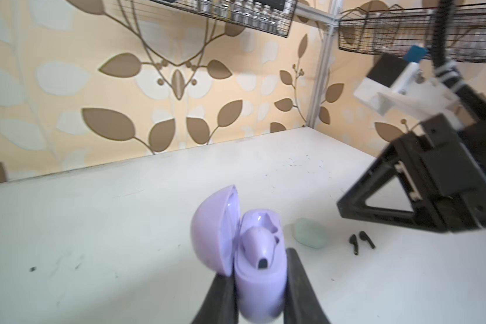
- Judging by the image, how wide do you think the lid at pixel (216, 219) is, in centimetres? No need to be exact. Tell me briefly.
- For the lid at pixel (216, 219), the width is 2 centimetres.
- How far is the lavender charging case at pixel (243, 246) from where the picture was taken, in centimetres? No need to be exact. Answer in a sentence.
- The estimated depth of the lavender charging case at pixel (243, 246) from the camera is 8 centimetres.
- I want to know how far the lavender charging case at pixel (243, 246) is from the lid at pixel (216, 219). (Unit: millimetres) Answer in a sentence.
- Measured in 3D, the distance from the lavender charging case at pixel (243, 246) to the lid at pixel (216, 219) is 15 millimetres.
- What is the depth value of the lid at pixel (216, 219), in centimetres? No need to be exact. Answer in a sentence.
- The lid at pixel (216, 219) appears at a camera distance of 8 centimetres.
